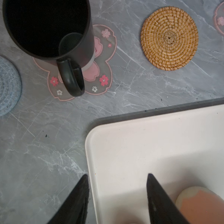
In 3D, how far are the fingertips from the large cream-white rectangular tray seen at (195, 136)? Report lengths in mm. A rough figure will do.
209
